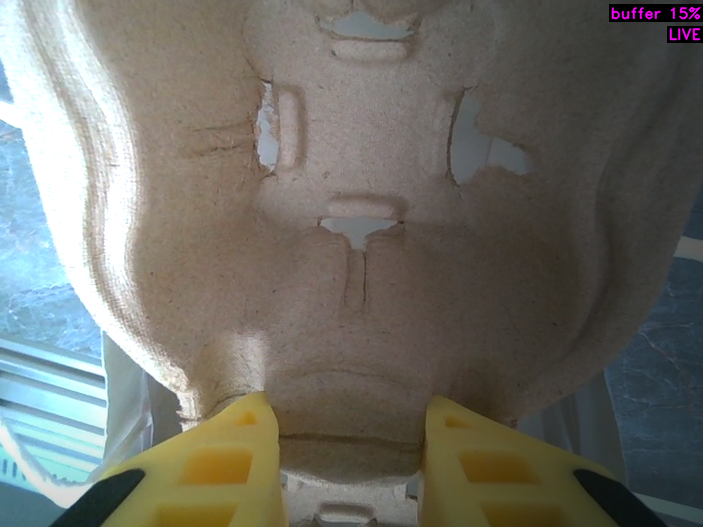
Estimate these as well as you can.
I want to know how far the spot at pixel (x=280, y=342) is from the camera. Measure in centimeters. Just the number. 8.9
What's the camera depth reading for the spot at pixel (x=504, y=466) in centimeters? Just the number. 7.1
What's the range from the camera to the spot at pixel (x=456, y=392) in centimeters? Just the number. 9.1
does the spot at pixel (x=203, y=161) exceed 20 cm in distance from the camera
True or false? False.
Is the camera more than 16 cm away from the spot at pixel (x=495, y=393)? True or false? False.
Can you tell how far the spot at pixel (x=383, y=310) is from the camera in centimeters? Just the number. 9.4
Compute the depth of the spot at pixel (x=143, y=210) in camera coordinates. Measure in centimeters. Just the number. 7.6
